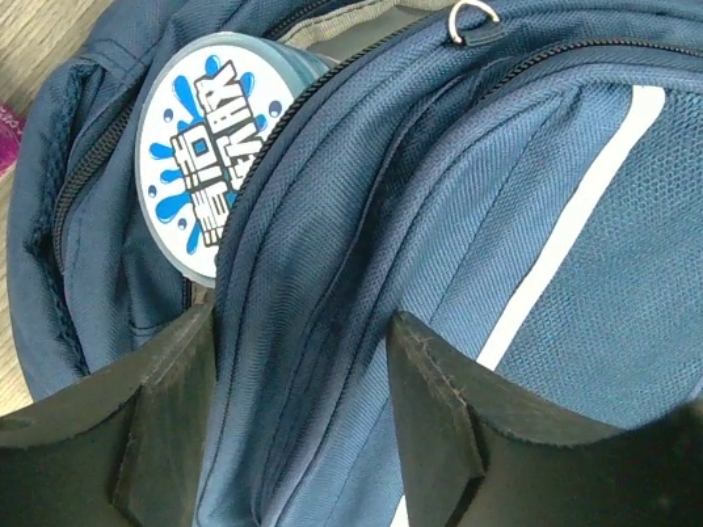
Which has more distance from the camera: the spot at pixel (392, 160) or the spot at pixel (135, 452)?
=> the spot at pixel (392, 160)
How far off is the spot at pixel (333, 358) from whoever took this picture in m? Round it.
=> 0.14m
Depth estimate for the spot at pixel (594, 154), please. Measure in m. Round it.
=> 0.14m
